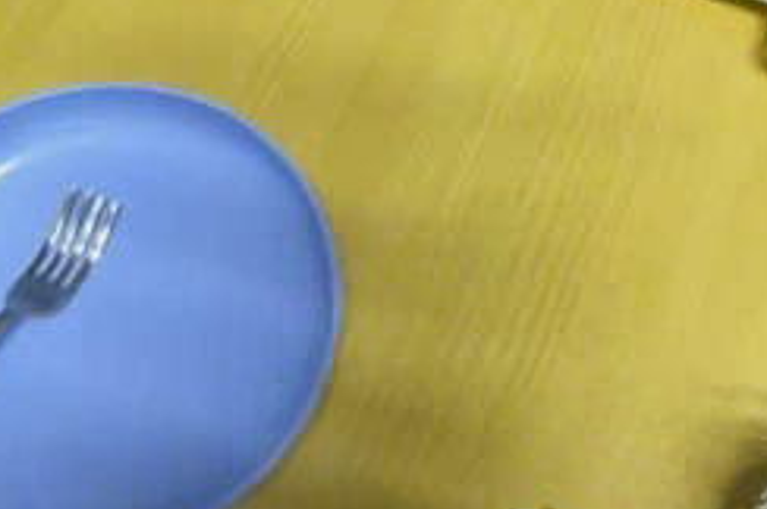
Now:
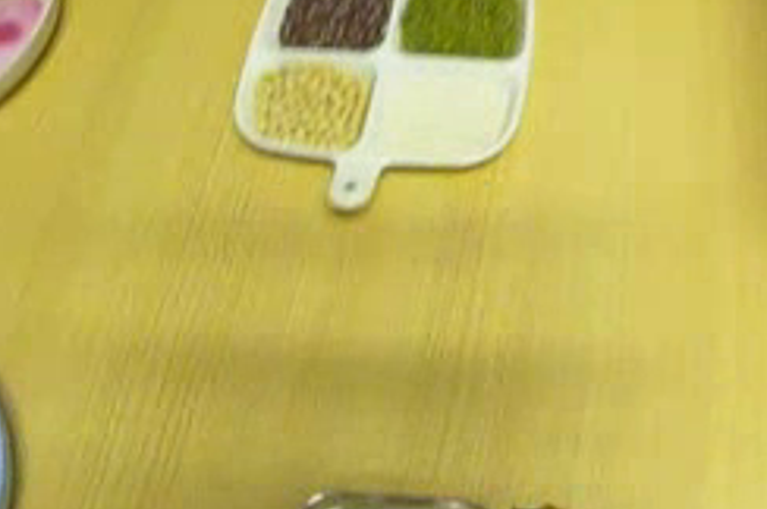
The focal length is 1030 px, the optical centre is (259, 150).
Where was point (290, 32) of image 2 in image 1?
out of view
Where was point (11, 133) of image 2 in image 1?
out of view
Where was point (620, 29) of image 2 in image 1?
out of view
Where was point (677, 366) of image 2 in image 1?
out of view
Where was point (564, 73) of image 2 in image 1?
out of view
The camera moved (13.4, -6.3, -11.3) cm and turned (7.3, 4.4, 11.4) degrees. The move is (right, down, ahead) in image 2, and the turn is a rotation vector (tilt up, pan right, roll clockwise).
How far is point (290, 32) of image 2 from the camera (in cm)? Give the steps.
Match in image 1: out of view, so can't triangulate
Depth ≈ 59.1 cm
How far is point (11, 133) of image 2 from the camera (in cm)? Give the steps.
Match in image 1: out of view, so can't triangulate
Depth ≈ 61.9 cm
